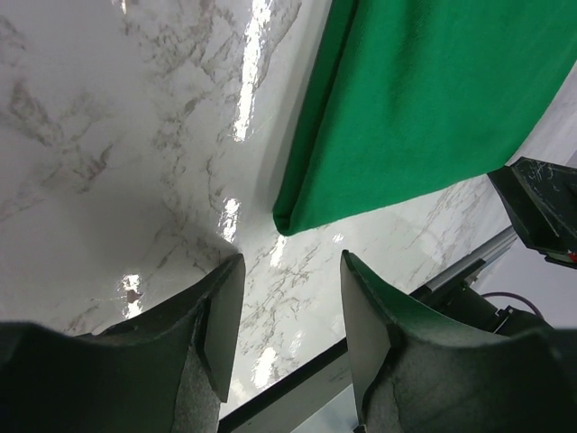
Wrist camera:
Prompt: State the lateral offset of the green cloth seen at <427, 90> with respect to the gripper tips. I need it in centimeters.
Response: 5.8 right

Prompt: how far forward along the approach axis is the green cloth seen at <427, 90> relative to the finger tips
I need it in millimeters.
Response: 55

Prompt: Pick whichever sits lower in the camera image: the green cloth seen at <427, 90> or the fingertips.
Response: the fingertips

